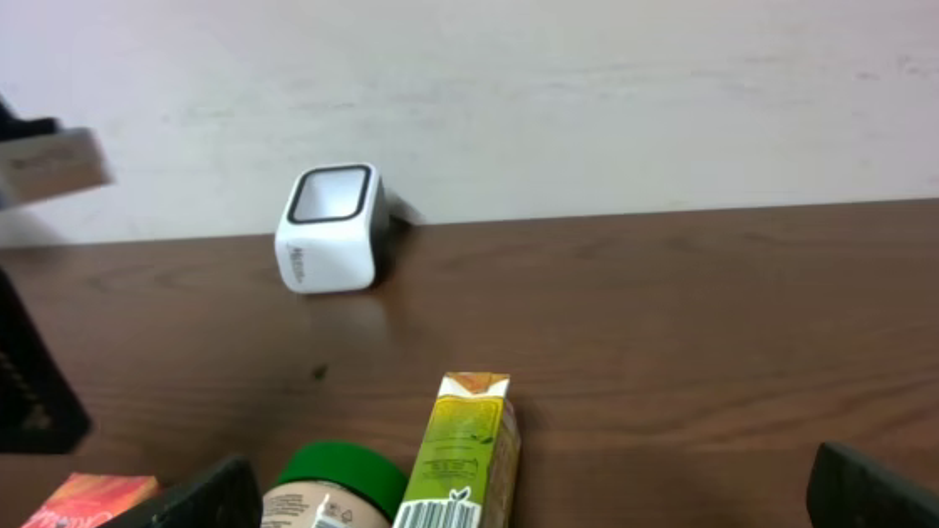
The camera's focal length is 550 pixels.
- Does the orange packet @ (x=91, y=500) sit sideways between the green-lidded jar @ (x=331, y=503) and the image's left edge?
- yes
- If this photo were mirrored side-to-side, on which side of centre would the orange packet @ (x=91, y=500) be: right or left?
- right
